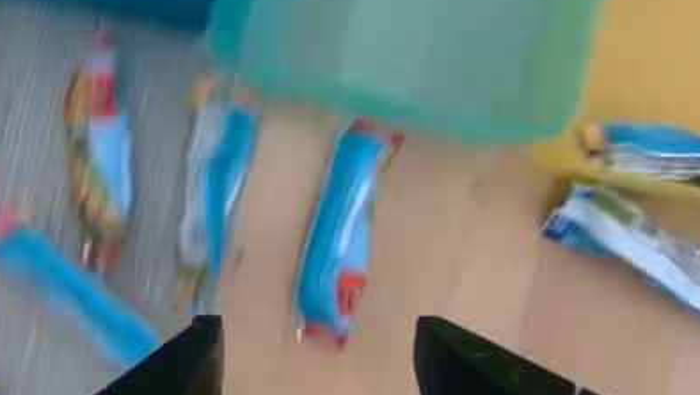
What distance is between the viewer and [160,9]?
0.339m

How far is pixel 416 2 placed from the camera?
36.4cm

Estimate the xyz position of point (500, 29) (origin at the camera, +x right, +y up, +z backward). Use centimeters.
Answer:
(8.8, 10.0, -37.0)

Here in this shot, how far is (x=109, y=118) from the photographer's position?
31.2 cm

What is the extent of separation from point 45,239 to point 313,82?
18.5 centimetres

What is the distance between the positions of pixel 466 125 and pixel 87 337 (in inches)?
9.92

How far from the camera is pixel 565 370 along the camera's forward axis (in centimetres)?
35.4

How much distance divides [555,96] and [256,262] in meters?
0.183

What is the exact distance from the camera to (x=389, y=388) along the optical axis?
338 millimetres

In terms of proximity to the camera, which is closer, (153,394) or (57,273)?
(153,394)

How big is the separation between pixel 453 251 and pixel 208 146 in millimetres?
158

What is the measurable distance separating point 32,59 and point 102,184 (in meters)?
0.095

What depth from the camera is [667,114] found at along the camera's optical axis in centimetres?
37.8

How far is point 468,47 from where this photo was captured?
36.6 centimetres

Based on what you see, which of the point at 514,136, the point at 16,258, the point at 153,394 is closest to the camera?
the point at 153,394

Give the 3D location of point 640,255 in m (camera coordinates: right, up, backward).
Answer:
(0.161, -0.033, -0.346)

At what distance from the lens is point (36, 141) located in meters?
0.322

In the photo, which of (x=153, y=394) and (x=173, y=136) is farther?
(x=173, y=136)

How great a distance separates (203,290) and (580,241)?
221 millimetres

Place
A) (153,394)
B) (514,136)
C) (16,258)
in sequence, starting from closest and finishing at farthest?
(153,394)
(16,258)
(514,136)

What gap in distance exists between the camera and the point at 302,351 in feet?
1.092

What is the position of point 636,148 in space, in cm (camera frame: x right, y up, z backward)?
(16.2, 2.7, -35.8)
